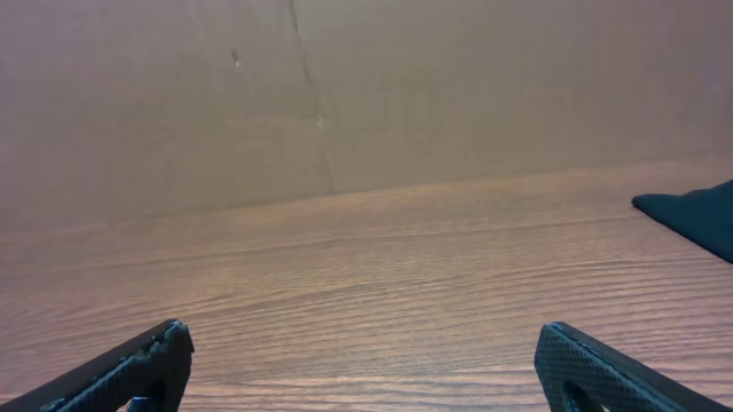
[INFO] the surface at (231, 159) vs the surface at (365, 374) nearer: surface at (365, 374)
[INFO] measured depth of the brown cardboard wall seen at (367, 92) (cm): 56.2
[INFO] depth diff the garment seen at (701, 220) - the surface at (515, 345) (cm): 10.5
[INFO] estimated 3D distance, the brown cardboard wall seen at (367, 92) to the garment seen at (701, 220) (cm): 44.4
